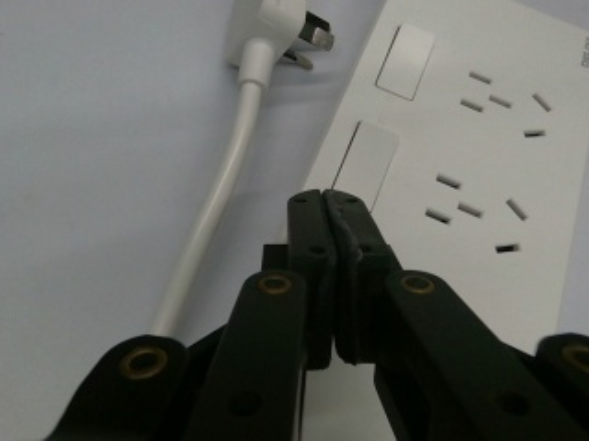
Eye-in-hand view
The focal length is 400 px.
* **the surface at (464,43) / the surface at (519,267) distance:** 0.082m
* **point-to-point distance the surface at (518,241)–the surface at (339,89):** 0.088m
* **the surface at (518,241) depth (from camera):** 0.123m
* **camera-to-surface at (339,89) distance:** 0.163m
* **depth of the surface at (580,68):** 0.146m
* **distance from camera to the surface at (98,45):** 0.158m
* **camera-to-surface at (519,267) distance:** 0.120m
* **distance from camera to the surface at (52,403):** 0.119m
